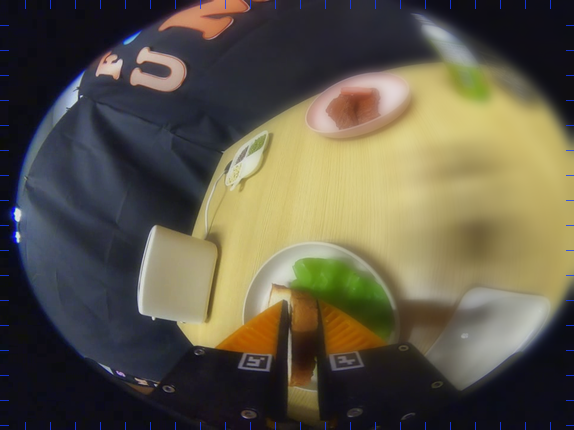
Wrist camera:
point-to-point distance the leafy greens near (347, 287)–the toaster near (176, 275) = 12.6 in.
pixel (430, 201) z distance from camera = 5.9 in.
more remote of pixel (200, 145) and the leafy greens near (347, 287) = Pixel (200, 145).
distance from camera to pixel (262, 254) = 11.9 in.
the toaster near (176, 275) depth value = 12.6 in.
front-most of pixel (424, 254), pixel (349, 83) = Pixel (424, 254).
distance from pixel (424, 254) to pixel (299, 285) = 4.8 in.
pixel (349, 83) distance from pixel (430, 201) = 13.5 in.
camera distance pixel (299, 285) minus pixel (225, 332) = -4.5 in.
